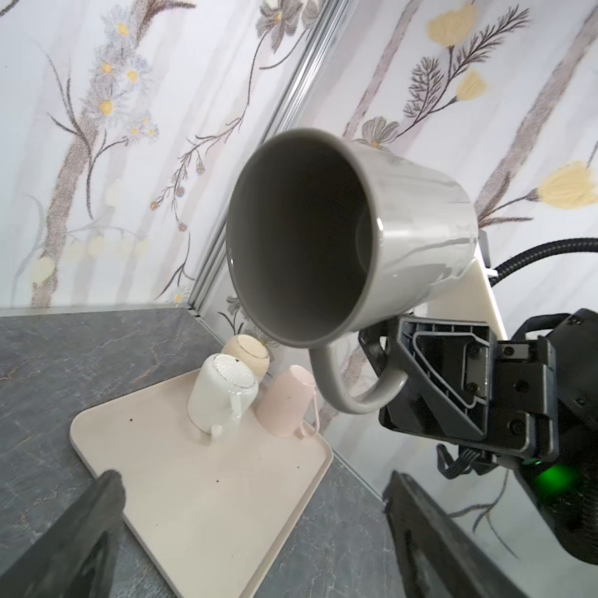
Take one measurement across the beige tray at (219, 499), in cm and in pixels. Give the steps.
True size ≈ 29.8 cm
Edge pixels: (77, 415), (286, 538)
Size in pixels = √((286 - 77)² + (538 - 415)²) = 243 px
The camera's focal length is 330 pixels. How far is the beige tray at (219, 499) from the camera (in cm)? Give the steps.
Depth = focal length · true size / size in pixels = 330 · 29.8 / 243 = 40.5 cm
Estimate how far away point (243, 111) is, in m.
0.714
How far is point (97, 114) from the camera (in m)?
0.505
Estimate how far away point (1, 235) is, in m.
0.487
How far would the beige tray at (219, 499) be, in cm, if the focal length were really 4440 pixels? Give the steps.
Depth = focal length · true size / size in pixels = 4440 · 29.8 / 243 = 544.5 cm
